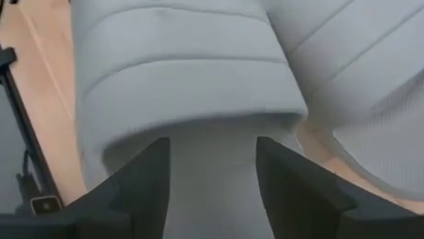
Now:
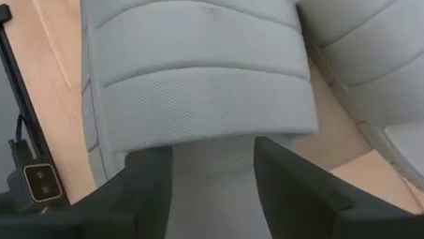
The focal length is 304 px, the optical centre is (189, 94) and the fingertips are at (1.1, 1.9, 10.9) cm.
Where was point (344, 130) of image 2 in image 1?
[308, 139]
